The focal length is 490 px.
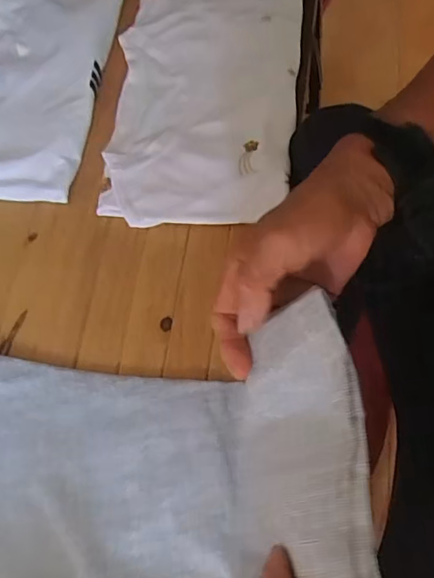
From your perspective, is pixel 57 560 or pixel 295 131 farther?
pixel 295 131

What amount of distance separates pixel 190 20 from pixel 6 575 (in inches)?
26.98

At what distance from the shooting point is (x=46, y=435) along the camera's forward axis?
0.522 m

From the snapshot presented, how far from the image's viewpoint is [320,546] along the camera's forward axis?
241mm

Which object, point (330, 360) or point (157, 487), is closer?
point (330, 360)

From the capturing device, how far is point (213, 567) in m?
0.438

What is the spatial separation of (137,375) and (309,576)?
0.331m

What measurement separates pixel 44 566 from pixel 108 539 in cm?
6.3

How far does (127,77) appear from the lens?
2.235ft

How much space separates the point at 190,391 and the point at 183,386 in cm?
1.0

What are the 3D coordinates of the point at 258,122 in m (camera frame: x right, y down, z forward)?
(0.057, -0.200, 0.614)

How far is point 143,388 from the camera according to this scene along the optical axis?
522mm

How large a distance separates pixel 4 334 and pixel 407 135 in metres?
0.479

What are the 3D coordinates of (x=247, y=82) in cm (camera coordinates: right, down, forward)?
(4.7, -26.2, 65.3)

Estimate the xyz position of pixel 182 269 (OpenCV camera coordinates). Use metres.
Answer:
(-0.034, -0.018, 0.574)

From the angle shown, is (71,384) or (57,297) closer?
(71,384)

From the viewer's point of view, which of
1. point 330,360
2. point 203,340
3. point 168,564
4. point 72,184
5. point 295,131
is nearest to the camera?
point 330,360

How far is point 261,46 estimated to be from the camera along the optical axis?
2.185ft

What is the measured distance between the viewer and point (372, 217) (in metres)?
0.323

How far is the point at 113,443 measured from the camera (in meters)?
0.508

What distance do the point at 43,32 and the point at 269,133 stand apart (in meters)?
0.350

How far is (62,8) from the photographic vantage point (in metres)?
0.726

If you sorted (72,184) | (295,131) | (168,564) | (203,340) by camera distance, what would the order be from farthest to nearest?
(72,184)
(295,131)
(203,340)
(168,564)
